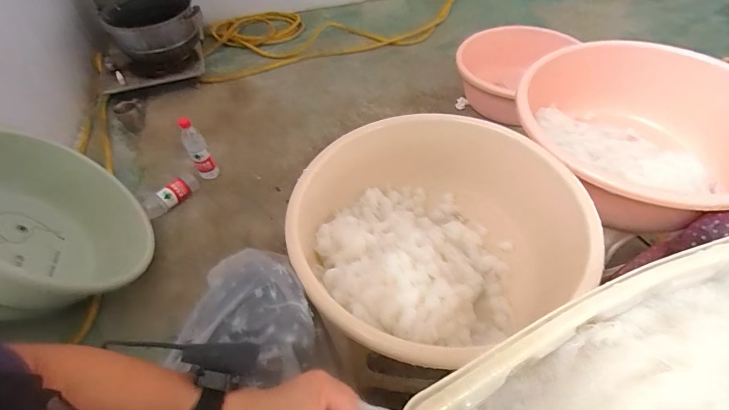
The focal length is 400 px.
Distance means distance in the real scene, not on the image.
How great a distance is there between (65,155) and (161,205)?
10.39 inches

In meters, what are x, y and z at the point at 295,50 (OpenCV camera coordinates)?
(-0.305, -0.681, 1.740)

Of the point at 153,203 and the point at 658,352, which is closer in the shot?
the point at 658,352

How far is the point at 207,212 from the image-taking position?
1.170 m

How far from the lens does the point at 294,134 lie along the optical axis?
1.386 meters

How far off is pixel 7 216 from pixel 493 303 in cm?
113.8

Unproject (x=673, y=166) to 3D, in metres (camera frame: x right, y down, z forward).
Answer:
(0.530, -0.067, 0.679)

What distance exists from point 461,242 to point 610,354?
0.926 feet

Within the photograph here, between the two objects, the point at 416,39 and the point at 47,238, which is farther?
the point at 416,39

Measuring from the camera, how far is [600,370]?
0.476 m

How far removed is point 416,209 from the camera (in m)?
0.777

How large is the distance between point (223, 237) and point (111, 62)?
0.980 m

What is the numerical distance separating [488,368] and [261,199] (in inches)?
37.78

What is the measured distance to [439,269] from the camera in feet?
1.962

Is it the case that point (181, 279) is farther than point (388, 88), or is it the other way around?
point (388, 88)

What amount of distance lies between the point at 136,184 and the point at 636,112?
1465 millimetres

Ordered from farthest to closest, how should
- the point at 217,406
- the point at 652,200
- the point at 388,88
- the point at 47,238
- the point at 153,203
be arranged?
the point at 388,88, the point at 153,203, the point at 47,238, the point at 652,200, the point at 217,406

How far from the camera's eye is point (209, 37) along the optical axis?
1775 mm

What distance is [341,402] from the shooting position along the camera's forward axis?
398 mm

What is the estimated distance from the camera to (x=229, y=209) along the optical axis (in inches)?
46.05

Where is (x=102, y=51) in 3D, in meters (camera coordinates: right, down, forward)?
(-1.034, -0.606, 1.560)

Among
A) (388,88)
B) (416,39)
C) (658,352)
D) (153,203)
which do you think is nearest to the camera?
(658,352)

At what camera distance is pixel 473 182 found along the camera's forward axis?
77.2cm
